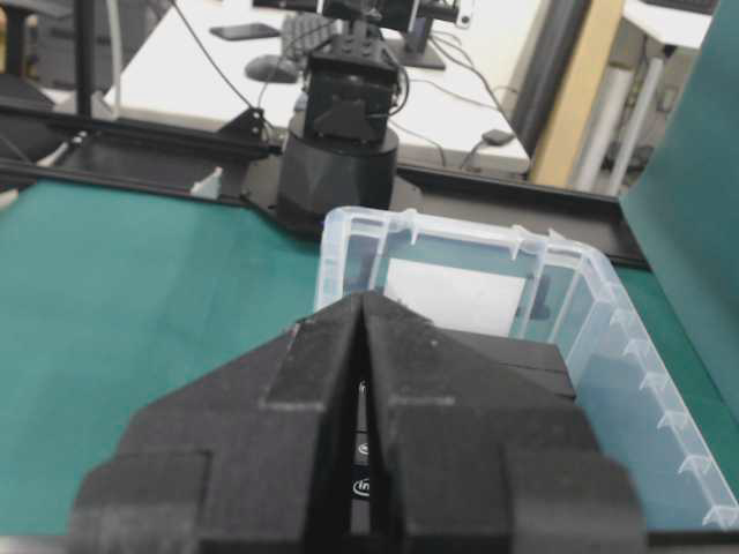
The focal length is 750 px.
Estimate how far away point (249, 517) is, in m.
0.08
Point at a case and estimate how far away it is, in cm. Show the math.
Position in the image: (462, 231)
Edges: (347, 208), (706, 444)
Span in pixels = sqrt((706 - 347)^2 + (444 - 208)^2) = 430 px
Actual span ≈ 26.3 cm
Distance = focal length * actual span / span in pixels = 750 * 26.3 / 430 = 45.9 cm
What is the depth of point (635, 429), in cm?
42.0
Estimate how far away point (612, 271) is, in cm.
48.9
